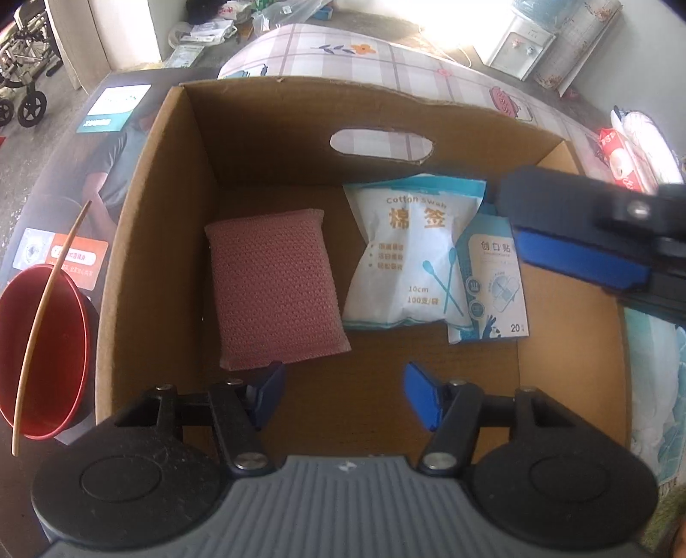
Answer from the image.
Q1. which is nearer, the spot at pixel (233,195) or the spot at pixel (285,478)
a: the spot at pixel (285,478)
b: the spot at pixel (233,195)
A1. a

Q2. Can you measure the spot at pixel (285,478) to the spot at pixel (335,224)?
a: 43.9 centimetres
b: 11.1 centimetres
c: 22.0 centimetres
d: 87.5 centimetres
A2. c

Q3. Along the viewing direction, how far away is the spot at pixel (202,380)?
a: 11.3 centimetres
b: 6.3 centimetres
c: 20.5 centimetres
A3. c

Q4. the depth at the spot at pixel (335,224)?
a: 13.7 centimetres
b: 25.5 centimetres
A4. b

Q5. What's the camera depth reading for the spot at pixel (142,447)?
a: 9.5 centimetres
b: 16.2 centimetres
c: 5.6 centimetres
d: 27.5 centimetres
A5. c

